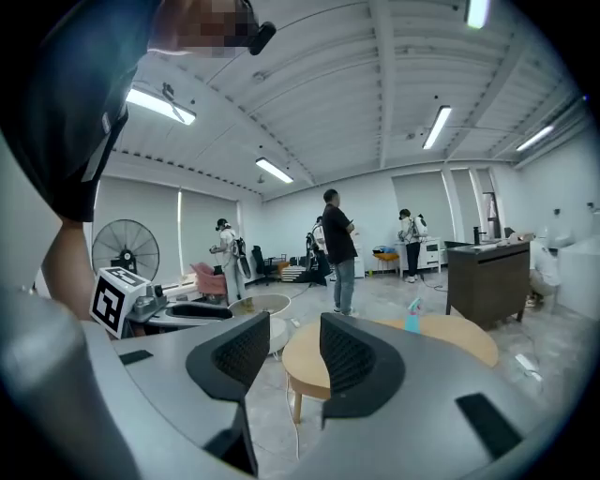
what is distance of the spot at pixel x=393, y=277 to the camera -> 2.78 meters
How far would I have to move to get from the spot at pixel x=358, y=242 to the spot at pixel x=366, y=273 in a straight line? -> 0.87 meters
Where along the depth axis is the spot at pixel x=227, y=247, counting from the camera? -> 2.31 meters
Depth to the spot at pixel x=204, y=131, please. -> 1.61 meters
Which would the camera see as farther away: the spot at pixel x=366, y=273 or the spot at pixel x=292, y=254? -> the spot at pixel x=292, y=254
how far the spot at pixel x=292, y=254 from the spot at pixel x=393, y=277 -> 2.85 meters
depth of the spot at pixel x=358, y=242 -> 3.32 meters
Could you estimate how far the spot at pixel x=407, y=179 is from the camera? -> 2.99 meters
